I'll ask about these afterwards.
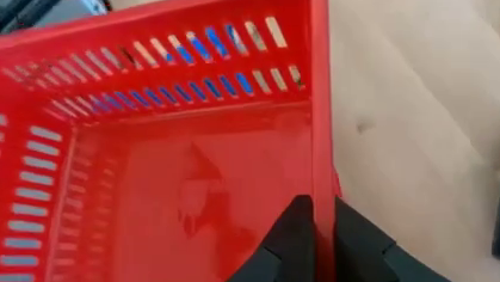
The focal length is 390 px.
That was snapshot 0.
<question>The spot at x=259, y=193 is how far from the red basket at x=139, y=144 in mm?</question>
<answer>70</answer>
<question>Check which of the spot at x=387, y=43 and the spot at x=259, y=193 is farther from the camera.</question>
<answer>spot at x=387, y=43</answer>
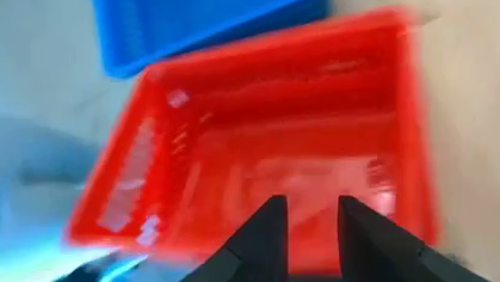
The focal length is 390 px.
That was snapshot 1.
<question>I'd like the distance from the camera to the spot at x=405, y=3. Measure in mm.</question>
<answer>379</answer>
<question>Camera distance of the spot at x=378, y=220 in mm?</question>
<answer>83</answer>
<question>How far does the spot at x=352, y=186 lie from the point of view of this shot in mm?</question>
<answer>199</answer>
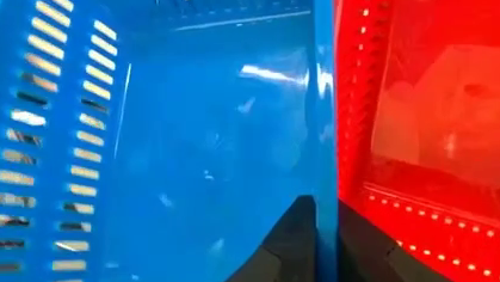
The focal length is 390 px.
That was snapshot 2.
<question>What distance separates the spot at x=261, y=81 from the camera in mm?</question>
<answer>186</answer>
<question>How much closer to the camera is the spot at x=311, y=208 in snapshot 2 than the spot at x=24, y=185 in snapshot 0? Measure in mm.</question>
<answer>99</answer>
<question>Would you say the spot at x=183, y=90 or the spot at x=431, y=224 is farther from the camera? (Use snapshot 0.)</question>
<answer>spot at x=431, y=224</answer>
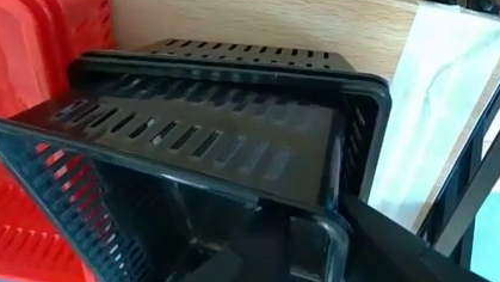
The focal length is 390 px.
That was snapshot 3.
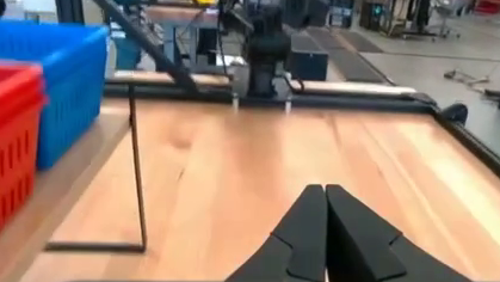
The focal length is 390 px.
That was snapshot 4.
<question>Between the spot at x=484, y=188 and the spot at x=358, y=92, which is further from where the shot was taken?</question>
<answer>spot at x=358, y=92</answer>
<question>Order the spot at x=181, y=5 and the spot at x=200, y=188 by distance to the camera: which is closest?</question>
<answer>spot at x=200, y=188</answer>
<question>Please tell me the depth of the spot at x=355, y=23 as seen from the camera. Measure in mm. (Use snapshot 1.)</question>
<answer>182</answer>
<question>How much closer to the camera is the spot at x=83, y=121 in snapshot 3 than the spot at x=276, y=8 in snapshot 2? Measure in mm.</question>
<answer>76</answer>
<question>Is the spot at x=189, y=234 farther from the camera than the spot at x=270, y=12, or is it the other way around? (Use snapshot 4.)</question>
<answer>spot at x=270, y=12</answer>
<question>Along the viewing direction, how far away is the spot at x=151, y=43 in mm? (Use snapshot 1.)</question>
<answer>291</answer>
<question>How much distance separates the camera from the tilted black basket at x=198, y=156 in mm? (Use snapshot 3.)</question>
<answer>103</answer>
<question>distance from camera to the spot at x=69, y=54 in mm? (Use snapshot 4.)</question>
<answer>252</answer>
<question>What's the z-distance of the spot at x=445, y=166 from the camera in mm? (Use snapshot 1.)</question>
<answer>356</answer>
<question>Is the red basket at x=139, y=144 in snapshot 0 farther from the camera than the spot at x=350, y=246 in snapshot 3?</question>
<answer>yes</answer>
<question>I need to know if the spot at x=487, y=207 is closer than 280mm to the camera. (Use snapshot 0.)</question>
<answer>no</answer>
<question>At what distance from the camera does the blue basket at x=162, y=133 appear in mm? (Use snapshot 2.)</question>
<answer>193</answer>
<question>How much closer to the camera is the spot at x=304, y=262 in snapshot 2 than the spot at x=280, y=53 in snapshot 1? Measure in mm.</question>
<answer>134</answer>
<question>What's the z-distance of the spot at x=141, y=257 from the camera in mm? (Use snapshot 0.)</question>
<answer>180</answer>
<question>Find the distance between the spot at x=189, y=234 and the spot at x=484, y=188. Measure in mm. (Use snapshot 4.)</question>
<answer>436</answer>
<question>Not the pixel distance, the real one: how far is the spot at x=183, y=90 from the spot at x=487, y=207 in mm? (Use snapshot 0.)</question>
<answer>363</answer>
